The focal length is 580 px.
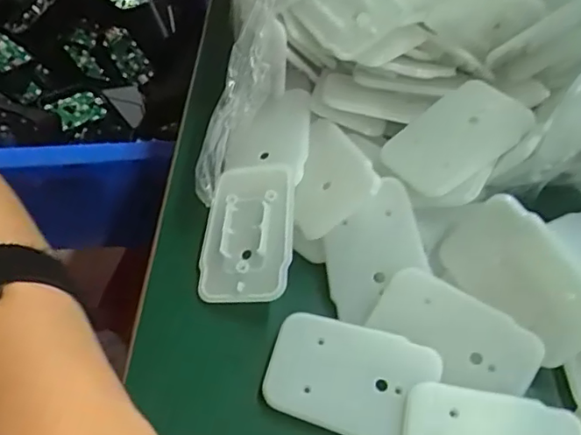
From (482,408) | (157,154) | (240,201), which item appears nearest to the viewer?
(482,408)

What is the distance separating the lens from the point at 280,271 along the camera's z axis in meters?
0.254

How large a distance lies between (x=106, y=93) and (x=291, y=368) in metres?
0.413

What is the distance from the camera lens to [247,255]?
267mm

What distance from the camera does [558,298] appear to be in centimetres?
23.2

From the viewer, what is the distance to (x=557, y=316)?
0.767 ft

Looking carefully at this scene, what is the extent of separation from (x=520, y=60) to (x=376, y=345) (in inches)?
6.47

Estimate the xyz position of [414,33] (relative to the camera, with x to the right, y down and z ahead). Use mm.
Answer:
(60, -89, 281)

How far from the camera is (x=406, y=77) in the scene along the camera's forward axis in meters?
0.288

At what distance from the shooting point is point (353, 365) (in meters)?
0.241

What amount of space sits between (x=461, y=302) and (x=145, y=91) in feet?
1.471

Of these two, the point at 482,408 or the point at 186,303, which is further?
the point at 186,303

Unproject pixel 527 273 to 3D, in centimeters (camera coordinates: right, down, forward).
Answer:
(9.8, 2.3, 24.0)

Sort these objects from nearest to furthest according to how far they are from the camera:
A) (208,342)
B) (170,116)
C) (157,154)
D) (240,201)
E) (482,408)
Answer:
(482,408) → (208,342) → (240,201) → (157,154) → (170,116)

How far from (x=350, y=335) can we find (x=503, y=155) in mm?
105

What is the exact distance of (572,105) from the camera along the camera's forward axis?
243 millimetres

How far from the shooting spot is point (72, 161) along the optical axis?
17.98 inches

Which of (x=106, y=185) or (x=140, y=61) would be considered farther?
(x=140, y=61)

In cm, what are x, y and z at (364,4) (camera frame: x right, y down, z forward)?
(3.5, -10.3, 27.9)

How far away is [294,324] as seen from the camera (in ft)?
0.815

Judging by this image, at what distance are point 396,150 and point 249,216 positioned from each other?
0.249 feet

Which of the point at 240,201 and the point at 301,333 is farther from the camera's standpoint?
the point at 240,201

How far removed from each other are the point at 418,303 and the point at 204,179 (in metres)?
0.114
